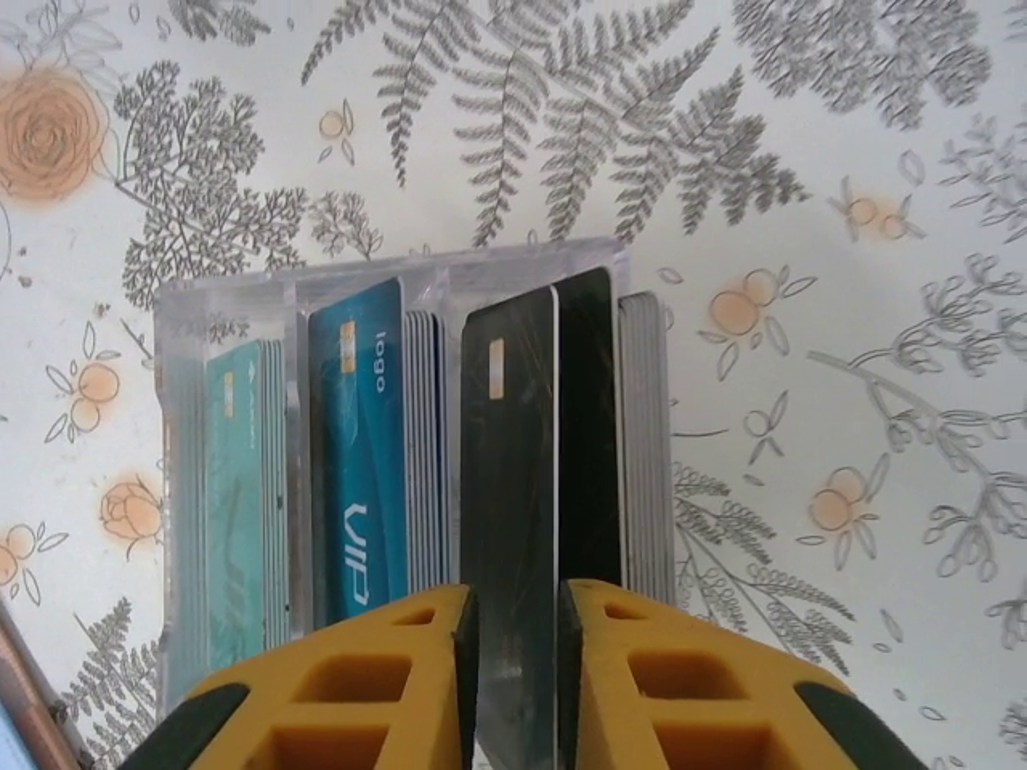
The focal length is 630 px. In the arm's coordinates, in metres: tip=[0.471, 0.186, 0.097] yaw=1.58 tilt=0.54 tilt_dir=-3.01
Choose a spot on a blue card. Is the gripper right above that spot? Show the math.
Blue card: at (361, 449)
Going straight down, the gripper lands at: (519, 613)
Error right in the picture ≈ -0.035 m
Error up in the picture ≈ 0.023 m
Picture right, in the arm's axes = (cos(yaw), sin(yaw)) = (cos(1.58), sin(1.58)) = (-0.009, 1.000)
Picture up, in the arm's axes = (-sin(yaw), cos(yaw)) = (-1.000, -0.009)
Move = error right * picture right + error up * picture up = -0.035 * (-0.009, 1.000) + 0.023 * (-1.000, -0.009) = (-0.023, -0.035) m
Target = tip + move = (0.471, 0.186) + (-0.023, -0.035) = (0.448, 0.151) m
Distance to move = sqrt((-0.023)^2 + (-0.035)^2) = 0.042 m
Lined up (within 0.02 m)? 0.042 >= 0.02, so no
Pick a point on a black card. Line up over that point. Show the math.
Black card: at (511, 449)
Going straight down, the gripper lands at: (519, 613)
Error right in the picture ≈ -0.002 m
Error up in the picture ≈ 0.024 m
Picture right, in the arm's axes = (cos(yaw), sin(yaw)) = (cos(1.58), sin(1.58)) = (-0.009, 1.000)
Picture up, in the arm's axes = (-sin(yaw), cos(yaw)) = (-1.000, -0.009)
Move = error right * picture right + error up * picture up = -0.002 * (-0.009, 1.000) + 0.024 * (-1.000, -0.009) = (-0.024, -0.002) m
Target = tip + move = (0.471, 0.186) + (-0.024, -0.002) = (0.447, 0.184) m
Distance to move = sqrt((-0.024)^2 + (-0.002)^2) = 0.024 m
Already lined up (within 0.02 m)? 0.024 >= 0.02, so no
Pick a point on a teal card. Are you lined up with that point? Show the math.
Teal card: at (241, 482)
Going straight down, the gripper lands at: (519, 613)
Error right in the picture ≈ -0.065 m
Error up in the picture ≈ 0.017 m
Picture right, in the arm's axes = (cos(yaw), sin(yaw)) = (cos(1.58), sin(1.58)) = (-0.009, 1.000)
Picture up, in the arm's axes = (-sin(yaw), cos(yaw)) = (-1.000, -0.009)
Move = error right * picture right + error up * picture up = -0.065 * (-0.009, 1.000) + 0.017 * (-1.000, -0.009) = (-0.016, -0.065) m
Target = tip + move = (0.471, 0.186) + (-0.016, -0.065) = (0.455, 0.121) m
Distance to move = sqrt((-0.016)^2 + (-0.065)^2) = 0.067 m
Lined up (within 0.02 m)? 0.067 >= 0.02, so no
